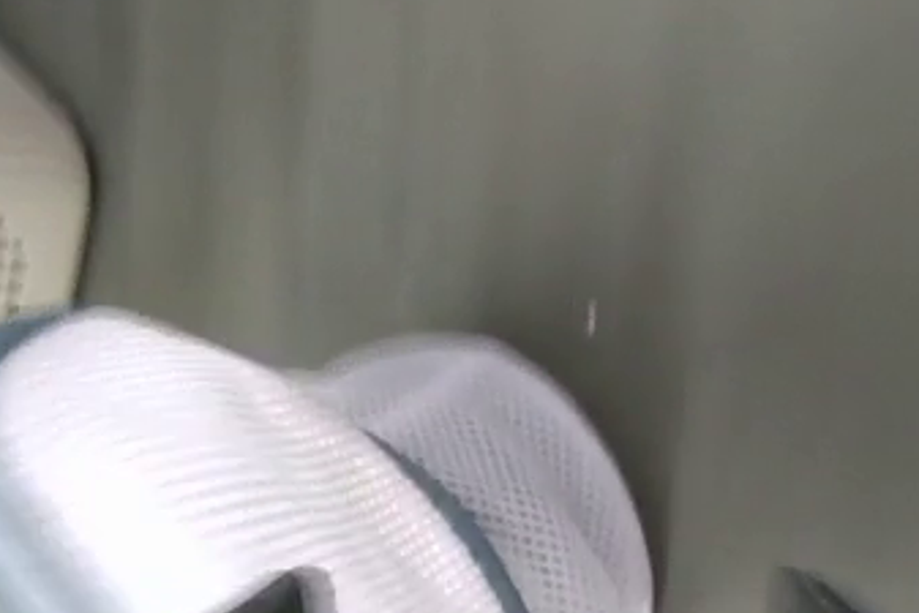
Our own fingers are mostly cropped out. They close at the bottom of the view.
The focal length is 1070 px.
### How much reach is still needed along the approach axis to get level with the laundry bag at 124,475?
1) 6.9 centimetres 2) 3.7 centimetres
1)

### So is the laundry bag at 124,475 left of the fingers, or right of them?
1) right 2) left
2)

